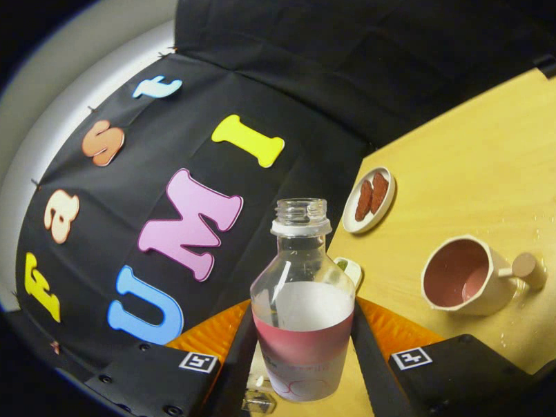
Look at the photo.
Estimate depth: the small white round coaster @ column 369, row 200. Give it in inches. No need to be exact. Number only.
23
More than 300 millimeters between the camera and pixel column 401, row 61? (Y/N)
Y
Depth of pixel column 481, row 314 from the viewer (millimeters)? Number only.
146
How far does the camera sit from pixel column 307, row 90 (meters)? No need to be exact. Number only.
0.91
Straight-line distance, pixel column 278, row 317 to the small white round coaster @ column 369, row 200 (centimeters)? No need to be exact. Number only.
55
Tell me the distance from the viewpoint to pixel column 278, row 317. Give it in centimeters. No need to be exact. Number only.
10
